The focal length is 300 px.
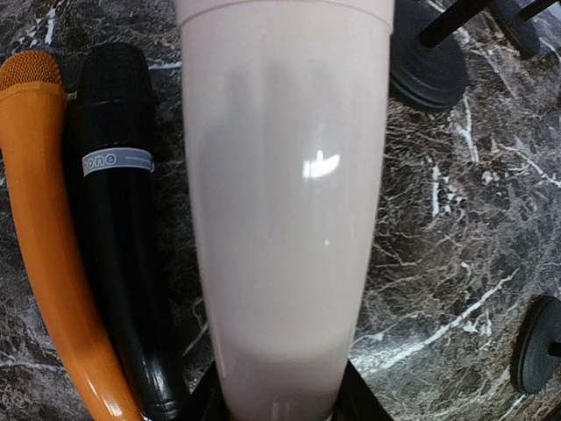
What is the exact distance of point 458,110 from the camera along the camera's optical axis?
218 millimetres

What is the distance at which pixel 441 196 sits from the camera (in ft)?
0.670

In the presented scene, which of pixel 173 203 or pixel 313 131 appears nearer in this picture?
pixel 313 131

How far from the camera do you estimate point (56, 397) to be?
0.135 m

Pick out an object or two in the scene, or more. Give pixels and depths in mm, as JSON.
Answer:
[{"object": "black microphone", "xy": [118, 218], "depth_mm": 128}]

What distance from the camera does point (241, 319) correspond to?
0.060 meters

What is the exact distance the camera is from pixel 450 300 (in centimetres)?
19.9

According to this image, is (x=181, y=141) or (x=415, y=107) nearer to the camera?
(x=181, y=141)

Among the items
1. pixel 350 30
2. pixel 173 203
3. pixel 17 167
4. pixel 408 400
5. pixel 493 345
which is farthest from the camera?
pixel 493 345

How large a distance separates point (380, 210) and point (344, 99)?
154 mm

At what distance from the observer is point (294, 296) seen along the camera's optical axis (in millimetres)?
58

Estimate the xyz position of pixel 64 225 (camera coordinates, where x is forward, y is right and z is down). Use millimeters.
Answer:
(126, -105, 7)

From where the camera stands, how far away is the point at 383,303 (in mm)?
186

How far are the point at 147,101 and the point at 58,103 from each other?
0.052 meters

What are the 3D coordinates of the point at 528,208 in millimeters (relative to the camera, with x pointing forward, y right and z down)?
(232, 261, -3)

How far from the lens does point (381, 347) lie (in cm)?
18.4

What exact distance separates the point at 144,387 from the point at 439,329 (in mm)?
206

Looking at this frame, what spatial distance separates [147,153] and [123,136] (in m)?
0.016
